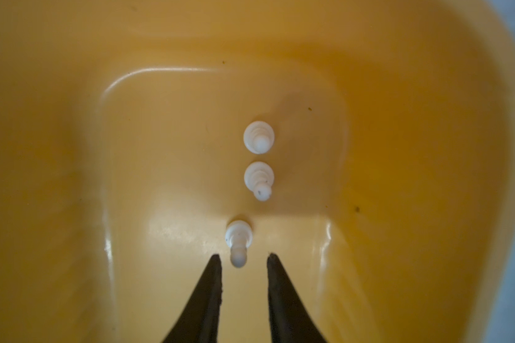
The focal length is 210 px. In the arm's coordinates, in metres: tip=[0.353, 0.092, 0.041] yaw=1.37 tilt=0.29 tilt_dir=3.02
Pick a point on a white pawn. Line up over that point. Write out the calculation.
White pawn: pixel (238, 239)
Going straight down, the gripper lands at: (240, 244)
Error right in the image ≈ -0.002 m
Error up in the image ≈ -0.001 m
Image right, in the arm's axes = (cos(yaw), sin(yaw)) = (cos(1.37), sin(1.37)) = (0.199, 0.980)
Image up, in the arm's axes = (-sin(yaw), cos(yaw)) = (-0.980, 0.199)
Move = error right · image right + error up · image up = -0.002 · (0.199, 0.980) + (-0.001) · (-0.980, 0.199) = (0.001, -0.002) m
New position = tip + move = (0.353, 0.092) + (0.001, -0.002) = (0.354, 0.090) m
Distance to move = √(0.001² + (-0.002)²) = 0.002 m
Already lined up (within 0.02 m)? 0.002 < 0.02, so yes
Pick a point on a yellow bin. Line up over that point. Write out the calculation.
Yellow bin: pixel (49, 165)
Going straight down, the gripper lands at: (240, 244)
Error right in the image ≈ -0.086 m
Error up in the image ≈ 0.043 m
Image right, in the arm's axes = (cos(yaw), sin(yaw)) = (cos(1.37), sin(1.37)) = (0.199, 0.980)
Image up, in the arm's axes = (-sin(yaw), cos(yaw)) = (-0.980, 0.199)
Move = error right · image right + error up · image up = -0.086 · (0.199, 0.980) + 0.043 · (-0.980, 0.199) = (-0.059, -0.076) m
New position = tip + move = (0.353, 0.092) + (-0.059, -0.076) = (0.294, 0.016) m
Distance to move = √((-0.059)² + (-0.076)²) = 0.096 m
Already lined up (within 0.02 m)? 0.096 ≥ 0.02, so no
